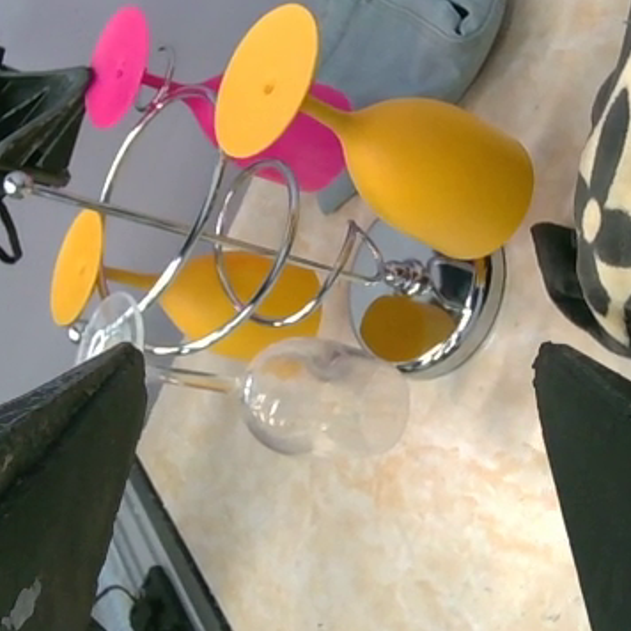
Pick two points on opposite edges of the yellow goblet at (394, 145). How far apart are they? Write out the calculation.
Physical size ≈ 18.1 cm
Endpoints: (229, 62), (525, 211)
Size in pixels = √((525 − 229)² + (211 − 62)²) = 331 px
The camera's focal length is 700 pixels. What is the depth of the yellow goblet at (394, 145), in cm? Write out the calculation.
Distance from the camera = focal length × physical size / size in pixels = 700 × 18.1 / 331 = 38.3 cm
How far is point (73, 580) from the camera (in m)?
0.110
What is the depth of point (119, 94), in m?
0.408
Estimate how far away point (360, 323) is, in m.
0.566
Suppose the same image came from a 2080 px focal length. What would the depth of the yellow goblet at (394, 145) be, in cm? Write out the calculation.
Distance from the camera = focal length × physical size / size in pixels = 2080 × 18.1 / 331 = 113.7 cm
